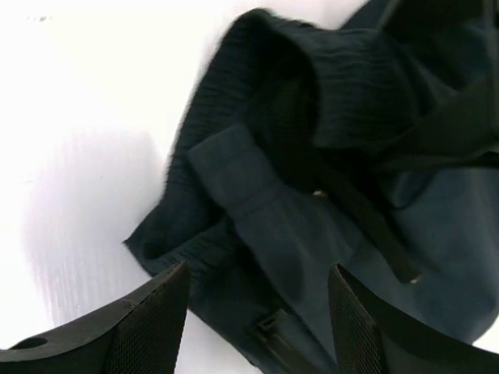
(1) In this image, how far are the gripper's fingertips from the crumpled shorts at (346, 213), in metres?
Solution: roughly 0.088 metres
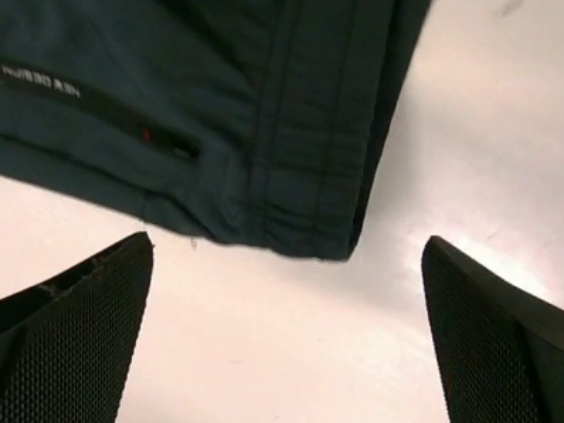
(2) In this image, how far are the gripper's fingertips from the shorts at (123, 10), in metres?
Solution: roughly 0.103 metres
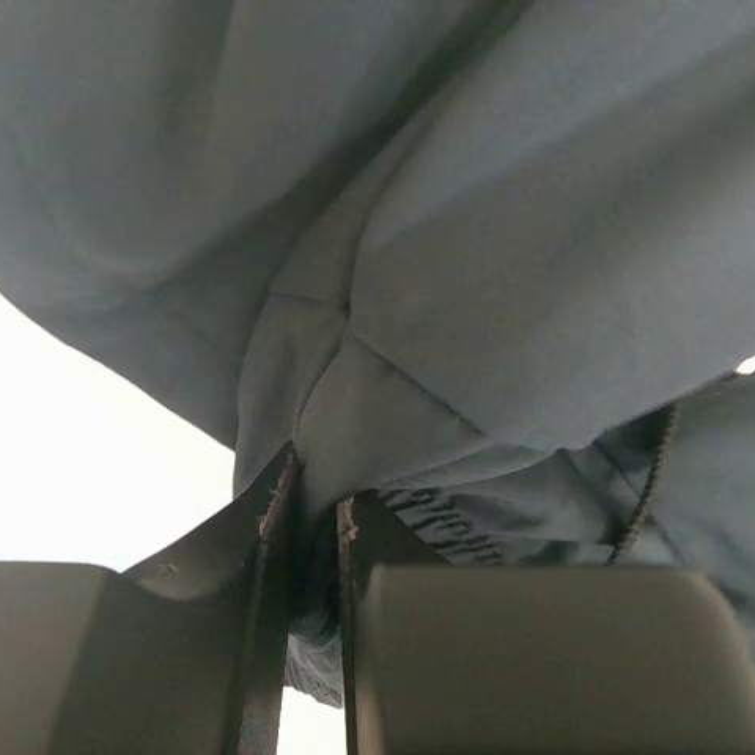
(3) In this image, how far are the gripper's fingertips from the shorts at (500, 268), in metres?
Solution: roughly 0.068 metres
